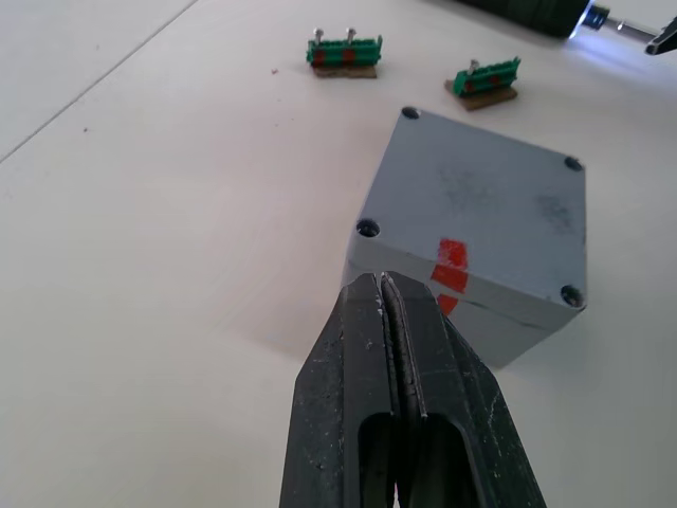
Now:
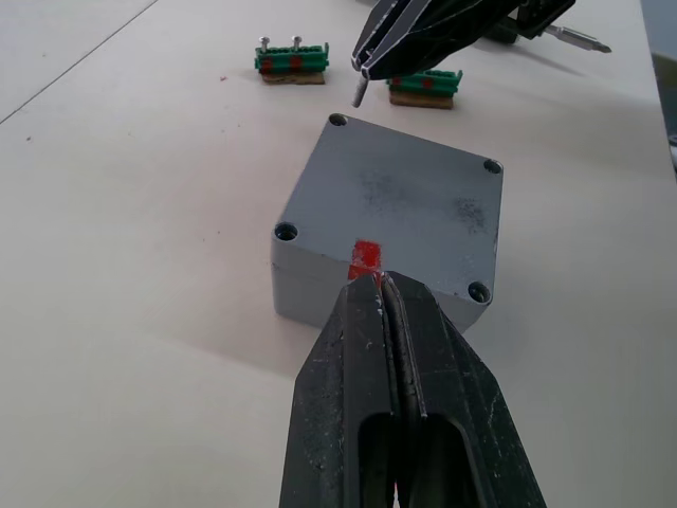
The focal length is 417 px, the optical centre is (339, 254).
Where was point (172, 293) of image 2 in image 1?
[233, 289]
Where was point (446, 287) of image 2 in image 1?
[539, 290]
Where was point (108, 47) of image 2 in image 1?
[159, 39]
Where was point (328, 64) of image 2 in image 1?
[380, 57]
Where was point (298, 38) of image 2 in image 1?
[352, 31]
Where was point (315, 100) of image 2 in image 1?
[368, 94]
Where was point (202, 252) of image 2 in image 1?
[261, 248]
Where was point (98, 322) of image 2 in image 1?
[160, 317]
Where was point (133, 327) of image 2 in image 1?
[195, 323]
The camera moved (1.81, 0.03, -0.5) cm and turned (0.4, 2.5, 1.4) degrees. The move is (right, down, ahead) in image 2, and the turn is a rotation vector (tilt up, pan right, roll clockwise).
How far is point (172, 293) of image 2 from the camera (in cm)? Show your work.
Same point in image 1: (233, 289)
Lens distortion: small
Without the rotation = (233, 289) rotated by (-0.4, -2.5, -1.4) degrees = (214, 295)
Shift in x = 214 - 172 = 42 px
Pixels from centre = 214 - 339 = -125 px
Depth = (focal length * move right - pixels from centre * move ahead) / shift = (417 * 1.81 - (-125) * (-0.5)) / 42 = (754.77 - 62.5) / 42 = 692.27 / 42 = 16.5 cm
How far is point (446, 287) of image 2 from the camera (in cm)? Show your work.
Same point in image 1: (539, 290)
Lens distortion: small
Without the rotation = (539, 290) rotated by (-0.4, -2.5, -1.4) degrees = (518, 288)
Shift in x = 518 - 446 = 72 px
Pixels from centre = 518 - 339 = 179 px
Depth = (focal length * move right - pixels from centre * move ahead) / shift = (417 * 1.81 - 179 * (-0.5)) / 72 = (754.77 - (-89.5)) / 72 = 844.27 / 72 = 11.7 cm
